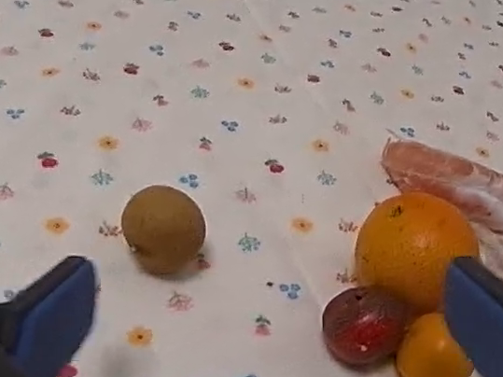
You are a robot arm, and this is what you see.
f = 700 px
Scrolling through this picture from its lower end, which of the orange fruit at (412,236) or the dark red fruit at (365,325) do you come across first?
the dark red fruit
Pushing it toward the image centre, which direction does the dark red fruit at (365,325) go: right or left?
left
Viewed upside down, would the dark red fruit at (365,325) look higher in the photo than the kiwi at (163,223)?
yes
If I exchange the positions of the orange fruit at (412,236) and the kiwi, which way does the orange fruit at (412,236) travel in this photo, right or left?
left
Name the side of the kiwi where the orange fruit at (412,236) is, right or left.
right
